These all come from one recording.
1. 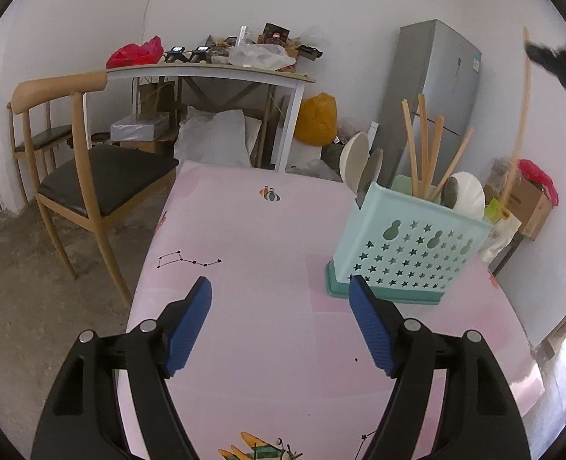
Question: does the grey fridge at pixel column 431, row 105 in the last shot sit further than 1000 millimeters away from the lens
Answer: yes

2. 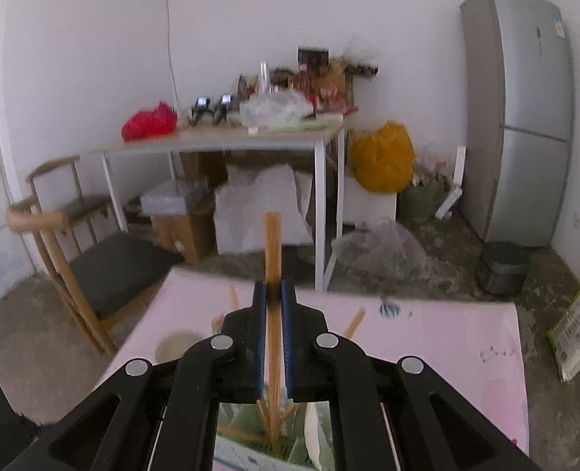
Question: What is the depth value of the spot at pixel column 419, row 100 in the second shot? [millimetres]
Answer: 1645 millimeters

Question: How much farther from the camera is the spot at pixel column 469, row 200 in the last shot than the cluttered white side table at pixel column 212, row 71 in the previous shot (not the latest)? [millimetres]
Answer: 930 millimeters

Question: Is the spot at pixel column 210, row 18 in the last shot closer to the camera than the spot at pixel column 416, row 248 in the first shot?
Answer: no

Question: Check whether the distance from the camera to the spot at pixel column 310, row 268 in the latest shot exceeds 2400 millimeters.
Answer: no

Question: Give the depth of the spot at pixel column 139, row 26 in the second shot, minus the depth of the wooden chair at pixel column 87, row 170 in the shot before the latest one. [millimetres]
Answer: 1246 millimeters

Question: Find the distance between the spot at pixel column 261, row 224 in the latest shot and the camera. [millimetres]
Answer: 1516 millimeters

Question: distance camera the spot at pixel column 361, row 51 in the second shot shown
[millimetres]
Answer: 1446 millimeters

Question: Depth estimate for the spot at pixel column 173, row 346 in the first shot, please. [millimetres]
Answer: 65 millimeters

